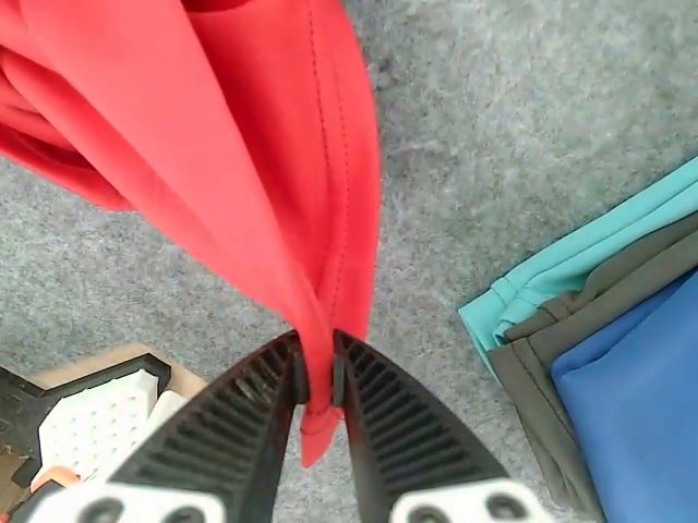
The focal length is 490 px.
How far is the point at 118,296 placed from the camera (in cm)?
23.1

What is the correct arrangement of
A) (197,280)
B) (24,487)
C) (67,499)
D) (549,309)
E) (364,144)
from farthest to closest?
(24,487)
(197,280)
(549,309)
(364,144)
(67,499)

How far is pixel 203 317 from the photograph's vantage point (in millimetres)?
237

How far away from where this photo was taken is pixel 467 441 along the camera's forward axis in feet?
0.30

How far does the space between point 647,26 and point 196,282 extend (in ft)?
0.72

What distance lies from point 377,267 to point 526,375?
0.261 feet

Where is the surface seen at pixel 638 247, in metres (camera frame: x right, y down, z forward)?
(0.117, -0.006, 0.207)

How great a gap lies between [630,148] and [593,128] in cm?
2.0

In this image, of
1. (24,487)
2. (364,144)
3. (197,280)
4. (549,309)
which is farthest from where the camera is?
(24,487)

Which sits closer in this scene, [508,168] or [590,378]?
[590,378]

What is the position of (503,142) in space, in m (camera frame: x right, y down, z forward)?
(0.062, -0.052, 0.212)

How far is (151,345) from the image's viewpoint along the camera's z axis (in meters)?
0.24

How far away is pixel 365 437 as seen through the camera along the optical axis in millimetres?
95

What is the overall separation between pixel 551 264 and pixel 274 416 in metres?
0.16

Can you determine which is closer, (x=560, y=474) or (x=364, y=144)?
(x=364, y=144)

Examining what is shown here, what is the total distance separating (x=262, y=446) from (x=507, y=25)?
18.1 cm

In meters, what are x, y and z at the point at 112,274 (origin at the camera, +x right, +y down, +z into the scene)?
(-0.113, 0.005, 0.227)

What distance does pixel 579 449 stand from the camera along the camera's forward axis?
8.31 inches

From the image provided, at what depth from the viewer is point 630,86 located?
20.5 cm

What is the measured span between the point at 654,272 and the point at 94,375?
259 mm

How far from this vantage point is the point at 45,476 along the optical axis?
0.24 metres

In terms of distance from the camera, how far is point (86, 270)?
0.741 feet
